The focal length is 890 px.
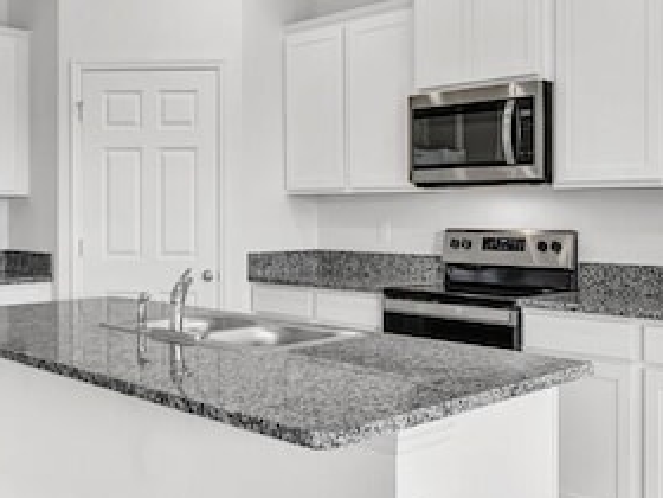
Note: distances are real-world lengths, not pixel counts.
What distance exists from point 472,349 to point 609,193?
195 cm

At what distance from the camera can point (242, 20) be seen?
4.77m

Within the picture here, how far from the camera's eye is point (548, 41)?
385 cm

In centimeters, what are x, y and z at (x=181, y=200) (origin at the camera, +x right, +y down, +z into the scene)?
(-82, -26, 475)

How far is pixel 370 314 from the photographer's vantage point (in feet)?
14.3

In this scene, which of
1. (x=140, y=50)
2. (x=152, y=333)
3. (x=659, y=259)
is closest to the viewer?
(x=152, y=333)

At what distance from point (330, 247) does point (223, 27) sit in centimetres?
140

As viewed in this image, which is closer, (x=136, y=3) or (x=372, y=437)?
(x=372, y=437)

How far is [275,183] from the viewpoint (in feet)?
16.4

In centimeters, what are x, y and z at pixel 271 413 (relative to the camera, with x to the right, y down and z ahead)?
(-11, 30, 162)

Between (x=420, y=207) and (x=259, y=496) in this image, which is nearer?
(x=259, y=496)

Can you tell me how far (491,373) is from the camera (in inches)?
79.2

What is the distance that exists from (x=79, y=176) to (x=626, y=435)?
293 centimetres

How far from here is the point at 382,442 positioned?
176cm

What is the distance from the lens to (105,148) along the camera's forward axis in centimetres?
471

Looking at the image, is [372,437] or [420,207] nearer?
[372,437]

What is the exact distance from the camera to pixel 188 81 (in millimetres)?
4735

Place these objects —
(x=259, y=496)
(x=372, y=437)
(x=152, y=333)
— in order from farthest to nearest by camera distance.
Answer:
(x=152, y=333)
(x=259, y=496)
(x=372, y=437)

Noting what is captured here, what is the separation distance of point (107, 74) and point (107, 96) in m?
0.12

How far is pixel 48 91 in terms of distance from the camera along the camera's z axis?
4748mm

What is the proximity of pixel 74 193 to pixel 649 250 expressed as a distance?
2.83 meters

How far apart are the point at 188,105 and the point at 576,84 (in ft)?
6.62

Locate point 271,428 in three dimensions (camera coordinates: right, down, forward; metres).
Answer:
(-0.11, 0.31, 1.57)
